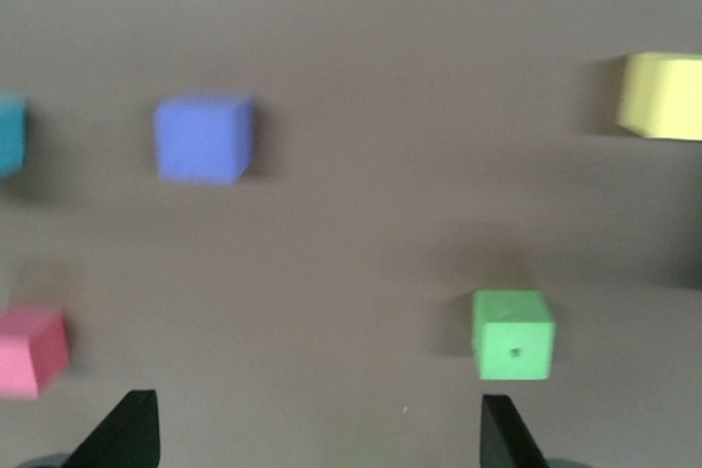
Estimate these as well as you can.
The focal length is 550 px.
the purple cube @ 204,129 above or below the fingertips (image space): above
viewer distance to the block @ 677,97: 40.2 centimetres
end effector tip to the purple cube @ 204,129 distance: 31.8 centimetres
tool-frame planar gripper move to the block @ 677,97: 24.6 centimetres to the right; 11.2 centimetres up
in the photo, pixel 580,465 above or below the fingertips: below
